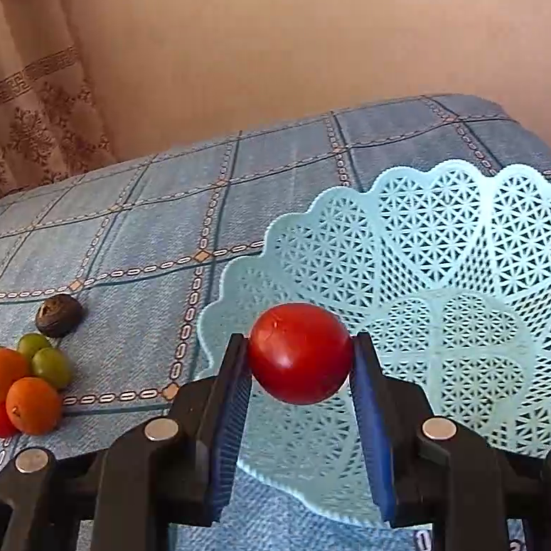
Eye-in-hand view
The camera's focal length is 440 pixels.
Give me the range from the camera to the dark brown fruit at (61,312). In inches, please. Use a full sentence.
From the lens, the dark brown fruit at (61,312) is about 11.9 in away.

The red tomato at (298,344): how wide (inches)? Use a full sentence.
The width of the red tomato at (298,344) is 1.1 in.

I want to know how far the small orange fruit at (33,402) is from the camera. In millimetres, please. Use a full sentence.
The distance between the lens and the small orange fruit at (33,402) is 217 mm.

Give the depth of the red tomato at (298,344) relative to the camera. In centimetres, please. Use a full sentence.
The estimated depth of the red tomato at (298,344) from the camera is 10.9 cm.

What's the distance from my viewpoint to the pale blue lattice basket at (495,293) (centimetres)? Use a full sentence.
The pale blue lattice basket at (495,293) appears at a camera distance of 23.5 cm.

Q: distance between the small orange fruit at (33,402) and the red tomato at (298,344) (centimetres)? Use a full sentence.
The vector from the small orange fruit at (33,402) to the red tomato at (298,344) has a length of 20.8 cm.

